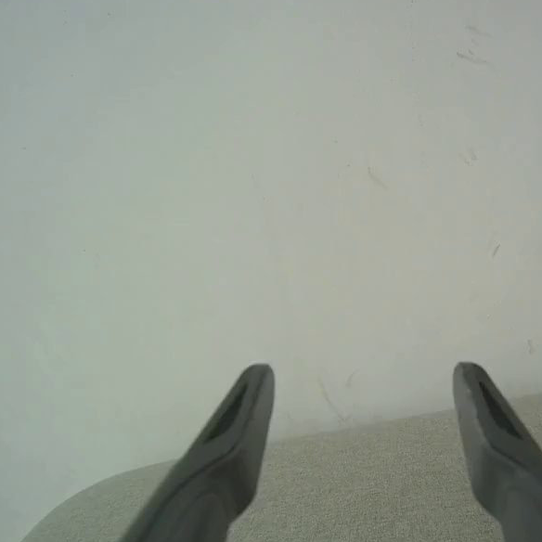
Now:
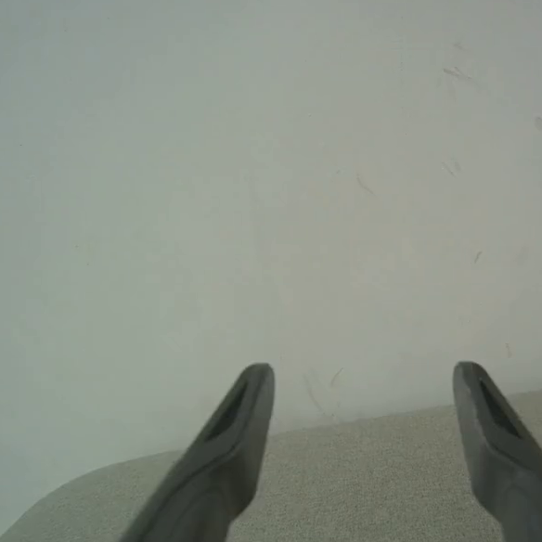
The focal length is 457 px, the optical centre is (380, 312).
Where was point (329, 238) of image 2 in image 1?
[340, 235]
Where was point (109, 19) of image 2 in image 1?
[109, 15]
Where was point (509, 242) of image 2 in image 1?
[528, 234]
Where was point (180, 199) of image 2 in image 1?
[187, 199]
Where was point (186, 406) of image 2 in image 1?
[199, 410]
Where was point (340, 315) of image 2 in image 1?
[353, 314]
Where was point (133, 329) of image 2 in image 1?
[143, 333]
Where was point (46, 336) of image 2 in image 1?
[57, 342]
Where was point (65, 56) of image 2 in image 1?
[65, 55]
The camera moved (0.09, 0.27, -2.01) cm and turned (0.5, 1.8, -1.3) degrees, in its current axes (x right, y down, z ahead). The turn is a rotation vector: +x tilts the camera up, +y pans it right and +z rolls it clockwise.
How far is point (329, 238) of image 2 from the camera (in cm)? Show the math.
Match in image 1: (340, 235)
Lens distortion: small
With the camera's turn undone = (340, 235) rotated by (-0.5, -1.8, 1.3) degrees = (327, 238)
Disparity in x = 327 − 329 = -2 px, too small to triangulate
Depth ≈ 53.5 cm
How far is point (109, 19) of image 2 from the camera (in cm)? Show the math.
Match in image 1: (109, 15)
Lens distortion: too large to triangulate
Depth ≈ 45.6 cm
